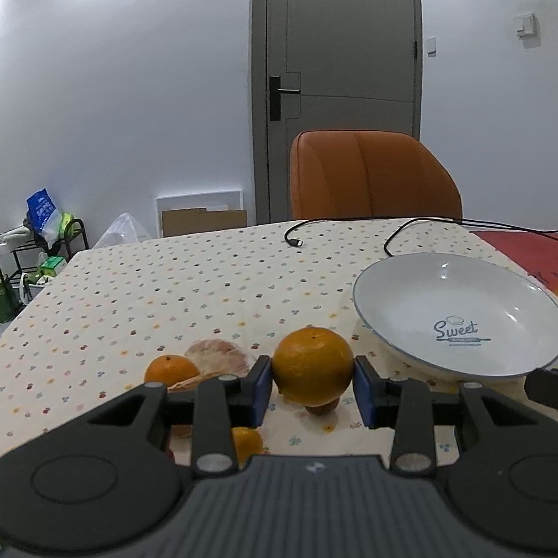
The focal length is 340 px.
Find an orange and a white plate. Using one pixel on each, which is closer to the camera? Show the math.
Orange: at (314, 360), depth ≈ 13.7 cm
White plate: at (466, 316), depth ≈ 32.4 cm
Comparison: 13.7 < 32.4
Closer to the camera: orange
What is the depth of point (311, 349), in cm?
14.0
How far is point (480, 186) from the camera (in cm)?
126.4
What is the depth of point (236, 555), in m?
0.036
